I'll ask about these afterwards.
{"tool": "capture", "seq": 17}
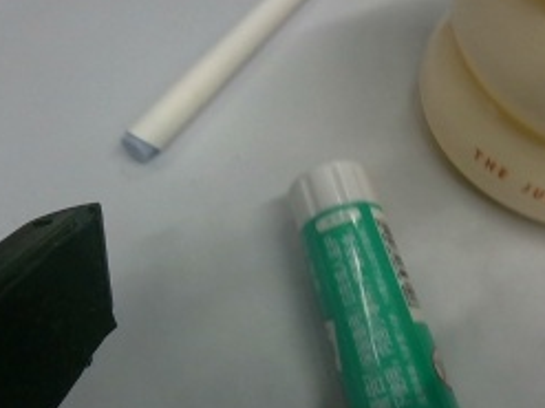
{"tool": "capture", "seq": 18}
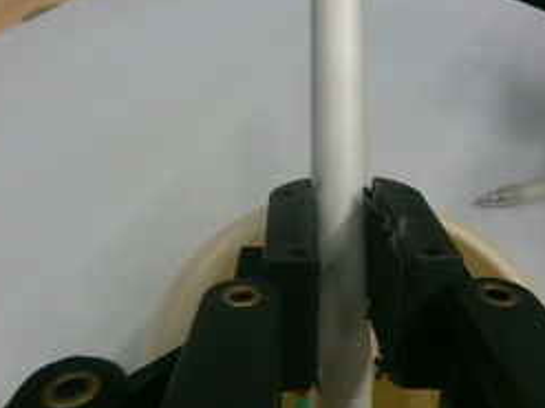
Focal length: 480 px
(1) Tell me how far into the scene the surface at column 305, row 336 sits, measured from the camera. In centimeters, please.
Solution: 7.4 centimetres
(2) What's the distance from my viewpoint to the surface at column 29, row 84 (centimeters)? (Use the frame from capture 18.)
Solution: 29.1 centimetres
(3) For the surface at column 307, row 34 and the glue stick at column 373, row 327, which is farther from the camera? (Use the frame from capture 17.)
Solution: the surface at column 307, row 34
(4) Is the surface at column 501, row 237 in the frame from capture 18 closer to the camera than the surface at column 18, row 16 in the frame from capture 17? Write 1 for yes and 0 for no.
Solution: 0
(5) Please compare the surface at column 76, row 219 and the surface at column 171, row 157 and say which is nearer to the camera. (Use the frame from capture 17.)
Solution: the surface at column 76, row 219
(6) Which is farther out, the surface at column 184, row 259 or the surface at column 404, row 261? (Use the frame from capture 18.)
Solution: the surface at column 184, row 259
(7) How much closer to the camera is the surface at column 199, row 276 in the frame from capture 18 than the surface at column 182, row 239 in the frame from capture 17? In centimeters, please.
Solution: 5.6 centimetres
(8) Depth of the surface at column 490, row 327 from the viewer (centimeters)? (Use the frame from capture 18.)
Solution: 6.3 centimetres
